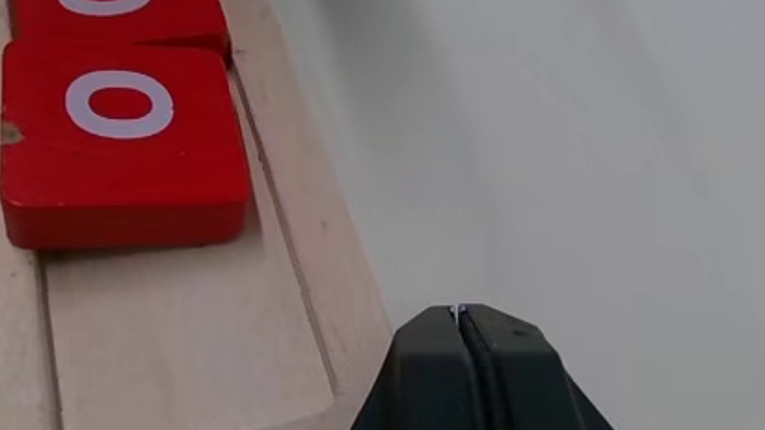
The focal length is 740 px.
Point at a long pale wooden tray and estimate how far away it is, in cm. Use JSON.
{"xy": [62, 401], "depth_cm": 9.7}
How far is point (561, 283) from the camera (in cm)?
12.7
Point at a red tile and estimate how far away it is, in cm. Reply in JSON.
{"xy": [123, 151], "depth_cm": 10.6}
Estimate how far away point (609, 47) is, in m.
0.164
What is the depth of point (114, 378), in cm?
10.0
